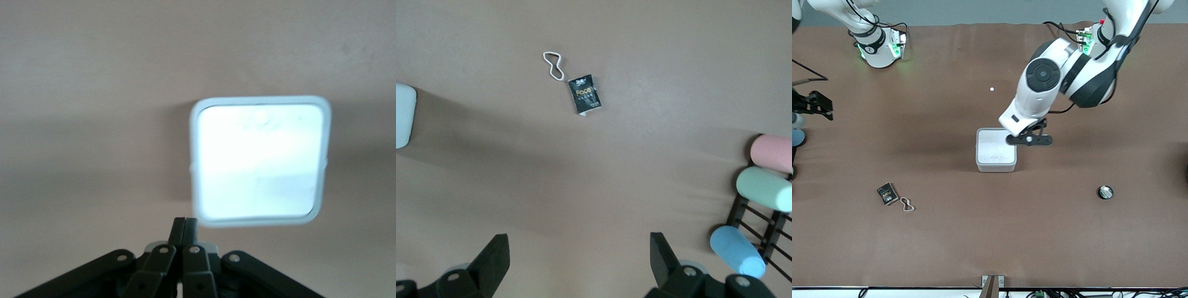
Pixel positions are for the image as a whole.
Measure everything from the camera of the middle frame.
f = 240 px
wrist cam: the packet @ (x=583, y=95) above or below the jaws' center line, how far up 134 millimeters
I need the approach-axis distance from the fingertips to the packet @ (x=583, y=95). 364 millimeters
